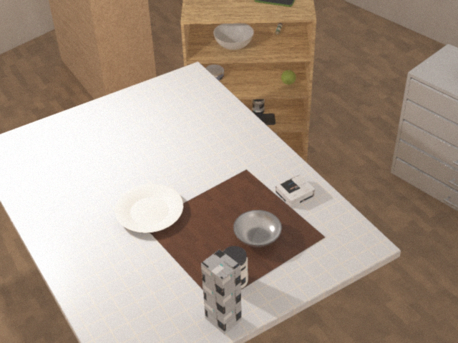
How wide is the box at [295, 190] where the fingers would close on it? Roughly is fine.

approximately 0.1 metres

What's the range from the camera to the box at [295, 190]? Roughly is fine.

approximately 2.1 metres

